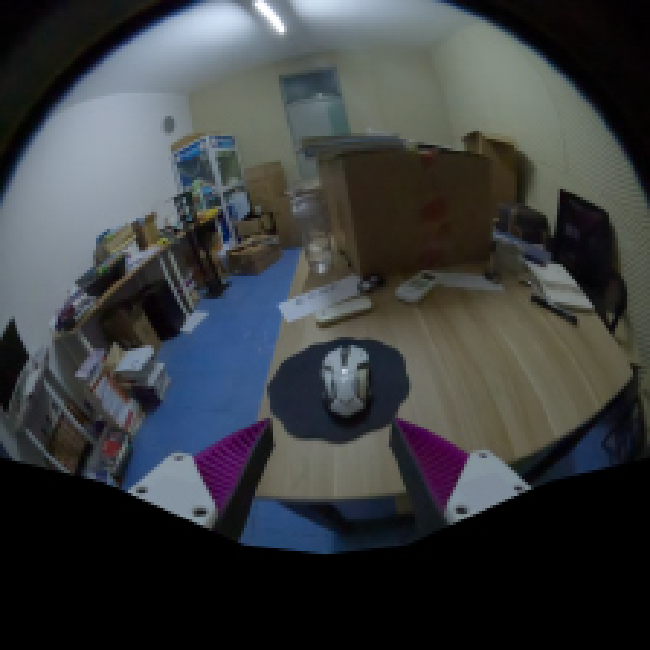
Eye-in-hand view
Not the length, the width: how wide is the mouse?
2.5 inches
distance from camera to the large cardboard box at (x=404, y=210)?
Estimated at 20.8 inches.
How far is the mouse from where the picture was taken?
It's about 13.9 inches away.
